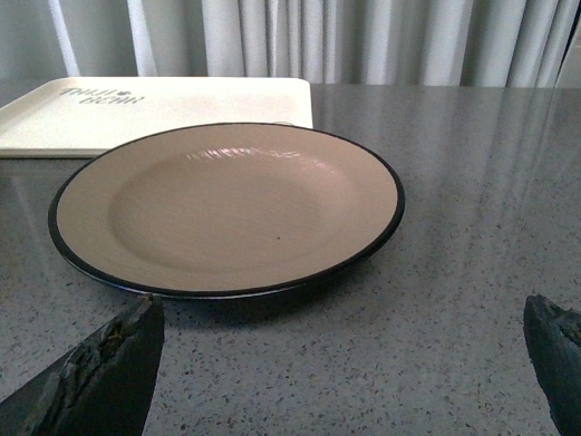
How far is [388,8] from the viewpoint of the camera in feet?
2.117

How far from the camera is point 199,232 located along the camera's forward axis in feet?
1.038

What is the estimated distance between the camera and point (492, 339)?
9.68 inches

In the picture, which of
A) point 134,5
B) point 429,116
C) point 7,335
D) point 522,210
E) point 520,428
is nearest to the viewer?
point 520,428

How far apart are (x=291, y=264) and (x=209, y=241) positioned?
8.7 cm

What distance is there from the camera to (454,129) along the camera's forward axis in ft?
1.748

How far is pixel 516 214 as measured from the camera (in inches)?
14.26

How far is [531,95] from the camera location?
2.120ft

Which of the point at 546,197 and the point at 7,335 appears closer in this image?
the point at 7,335

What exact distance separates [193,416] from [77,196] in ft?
0.548

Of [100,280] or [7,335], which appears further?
[7,335]

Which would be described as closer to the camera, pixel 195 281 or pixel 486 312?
pixel 195 281

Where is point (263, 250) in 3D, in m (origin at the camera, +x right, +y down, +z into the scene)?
(-0.018, 0.022, 0.302)

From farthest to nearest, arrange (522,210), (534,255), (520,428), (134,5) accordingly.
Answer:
(134,5)
(522,210)
(534,255)
(520,428)

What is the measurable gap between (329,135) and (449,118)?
26.5cm

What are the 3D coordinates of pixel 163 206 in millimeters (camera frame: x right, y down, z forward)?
(-95, -8, 333)

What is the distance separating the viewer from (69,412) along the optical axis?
0.067 m

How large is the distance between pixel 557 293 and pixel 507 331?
5.6 centimetres

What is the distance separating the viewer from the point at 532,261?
1.007ft

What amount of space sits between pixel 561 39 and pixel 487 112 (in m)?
0.208

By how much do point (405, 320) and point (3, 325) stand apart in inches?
9.21

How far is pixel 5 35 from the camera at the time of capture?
0.717 meters

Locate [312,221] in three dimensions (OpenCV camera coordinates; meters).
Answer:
(0.016, 0.002, 0.317)
